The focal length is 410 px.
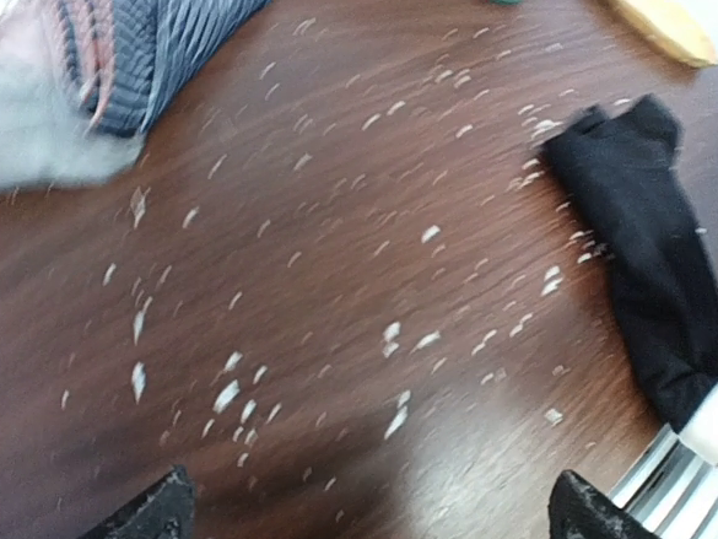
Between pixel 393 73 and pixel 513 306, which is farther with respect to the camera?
pixel 393 73

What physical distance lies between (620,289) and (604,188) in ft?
0.177

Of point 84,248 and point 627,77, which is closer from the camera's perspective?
point 84,248

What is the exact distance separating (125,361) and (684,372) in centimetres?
25.9

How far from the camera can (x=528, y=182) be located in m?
0.210

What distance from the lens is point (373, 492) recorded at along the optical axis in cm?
14.3

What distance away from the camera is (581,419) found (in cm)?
16.5

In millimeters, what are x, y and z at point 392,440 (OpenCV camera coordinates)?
(13, 67, 152)

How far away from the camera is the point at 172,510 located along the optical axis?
0.266 ft

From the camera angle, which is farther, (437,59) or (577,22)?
(577,22)

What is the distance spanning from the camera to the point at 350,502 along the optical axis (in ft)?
0.461

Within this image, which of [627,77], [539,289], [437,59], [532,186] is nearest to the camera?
[539,289]

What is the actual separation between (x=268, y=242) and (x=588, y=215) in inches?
6.53

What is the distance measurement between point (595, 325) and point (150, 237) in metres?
0.218

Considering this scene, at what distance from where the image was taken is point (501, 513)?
145 mm

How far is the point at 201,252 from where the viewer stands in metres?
0.169

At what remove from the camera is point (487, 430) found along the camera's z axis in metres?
0.158

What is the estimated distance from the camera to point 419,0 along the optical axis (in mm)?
264

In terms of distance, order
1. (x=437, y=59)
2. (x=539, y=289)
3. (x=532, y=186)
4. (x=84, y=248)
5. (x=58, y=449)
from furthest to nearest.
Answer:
1. (x=437, y=59)
2. (x=532, y=186)
3. (x=539, y=289)
4. (x=84, y=248)
5. (x=58, y=449)

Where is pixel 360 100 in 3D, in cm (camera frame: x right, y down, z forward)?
(0.0, -9.3, 21.4)

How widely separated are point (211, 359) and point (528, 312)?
0.141m

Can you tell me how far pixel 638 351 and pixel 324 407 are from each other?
159 millimetres

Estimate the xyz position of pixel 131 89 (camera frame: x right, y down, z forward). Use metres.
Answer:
(-0.096, -0.078, 0.147)
